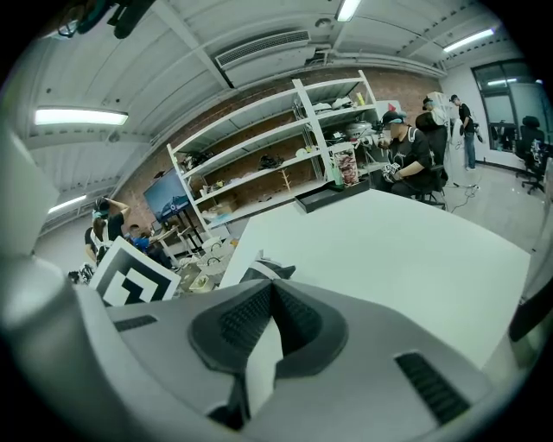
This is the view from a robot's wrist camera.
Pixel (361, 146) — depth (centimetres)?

roughly 187.7 centimetres

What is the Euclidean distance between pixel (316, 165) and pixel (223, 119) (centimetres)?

roughly 156.1 centimetres

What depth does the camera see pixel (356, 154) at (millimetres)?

roughly 1945 millimetres

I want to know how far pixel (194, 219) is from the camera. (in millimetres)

roughly 2510 millimetres

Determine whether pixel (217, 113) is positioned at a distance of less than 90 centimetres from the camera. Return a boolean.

false

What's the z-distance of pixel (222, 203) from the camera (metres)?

roughly 2.032 metres

